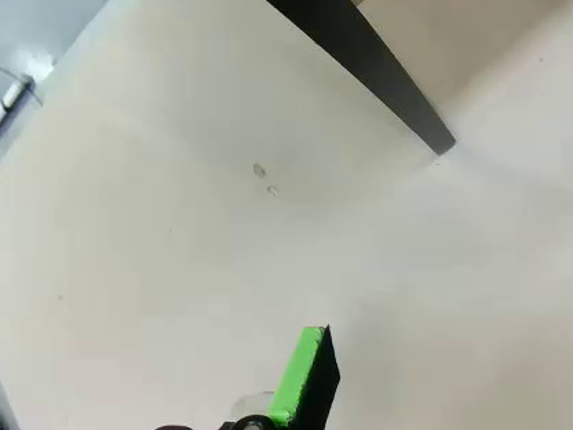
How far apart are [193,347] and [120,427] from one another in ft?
0.201

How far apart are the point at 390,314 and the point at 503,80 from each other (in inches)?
5.12

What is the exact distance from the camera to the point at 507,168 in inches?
8.91

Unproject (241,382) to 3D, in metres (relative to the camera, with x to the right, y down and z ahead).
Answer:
(-0.021, 0.080, 0.229)

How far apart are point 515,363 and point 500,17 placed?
176 millimetres

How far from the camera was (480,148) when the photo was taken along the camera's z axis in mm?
229

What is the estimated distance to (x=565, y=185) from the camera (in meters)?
0.222

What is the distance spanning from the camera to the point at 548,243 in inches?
8.68

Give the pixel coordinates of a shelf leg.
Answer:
[362,47]

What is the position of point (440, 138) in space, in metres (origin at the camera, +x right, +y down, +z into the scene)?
(0.071, -0.035, 0.219)

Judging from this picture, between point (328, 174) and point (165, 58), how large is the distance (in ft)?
0.349

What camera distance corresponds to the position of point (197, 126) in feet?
0.801

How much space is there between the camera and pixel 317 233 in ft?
0.763

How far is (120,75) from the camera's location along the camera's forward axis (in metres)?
0.250

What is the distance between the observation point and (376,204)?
0.758ft
